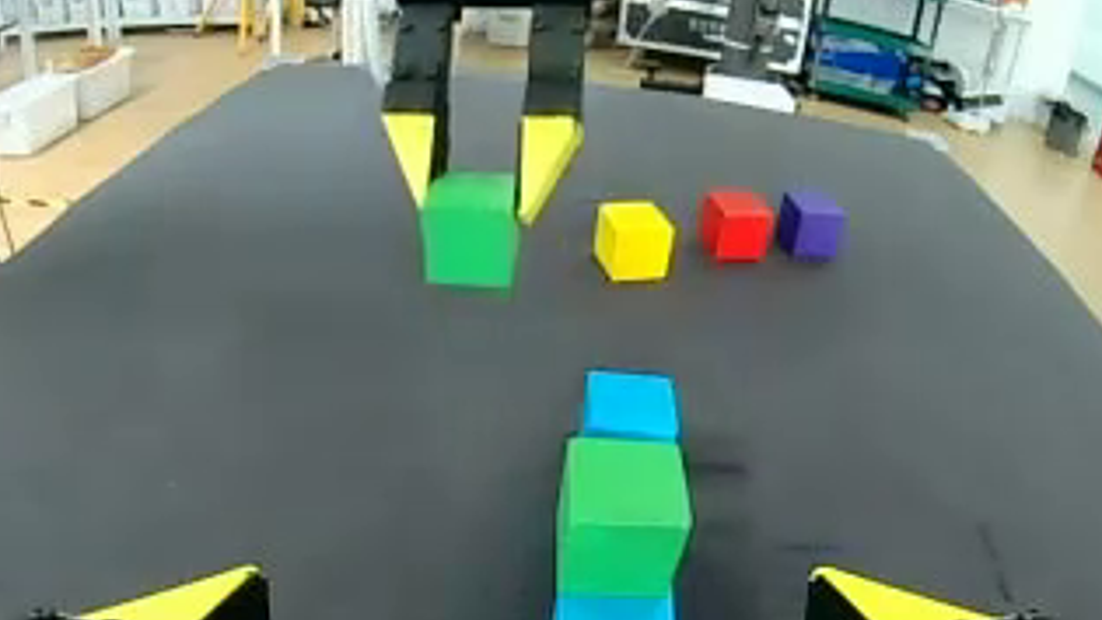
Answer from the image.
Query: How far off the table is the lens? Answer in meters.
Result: 0.188 meters.
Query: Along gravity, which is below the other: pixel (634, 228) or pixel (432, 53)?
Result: Pixel (634, 228).
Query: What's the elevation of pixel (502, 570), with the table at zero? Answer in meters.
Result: 0.000 meters.
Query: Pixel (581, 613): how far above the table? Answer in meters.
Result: 0.028 meters.
